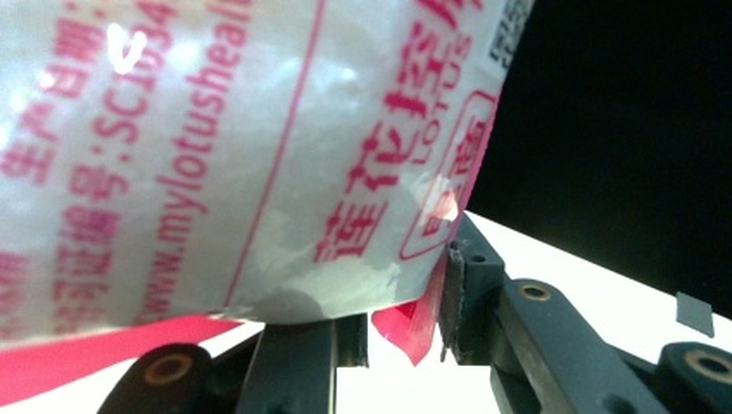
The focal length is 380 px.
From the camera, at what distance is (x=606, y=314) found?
0.236m

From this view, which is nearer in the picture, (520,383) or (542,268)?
(520,383)

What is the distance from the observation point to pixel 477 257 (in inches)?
3.06

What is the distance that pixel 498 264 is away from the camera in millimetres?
76

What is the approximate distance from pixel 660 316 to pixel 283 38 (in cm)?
30.0

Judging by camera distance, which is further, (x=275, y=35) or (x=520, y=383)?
(x=520, y=383)

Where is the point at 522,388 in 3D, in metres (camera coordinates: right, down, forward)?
(0.030, 0.034, 0.069)

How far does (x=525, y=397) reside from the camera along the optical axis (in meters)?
0.067

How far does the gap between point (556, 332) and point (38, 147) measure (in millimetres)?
74

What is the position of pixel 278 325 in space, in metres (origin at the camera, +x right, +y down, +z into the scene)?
(-0.015, 0.020, 0.064)

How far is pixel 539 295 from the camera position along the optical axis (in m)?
0.072

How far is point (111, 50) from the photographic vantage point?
0.123 feet

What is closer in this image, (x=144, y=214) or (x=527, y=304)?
(x=144, y=214)

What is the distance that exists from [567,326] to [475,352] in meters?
0.026

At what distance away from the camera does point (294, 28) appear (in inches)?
1.63

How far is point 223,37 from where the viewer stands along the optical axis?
0.130ft

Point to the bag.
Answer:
(258, 145)
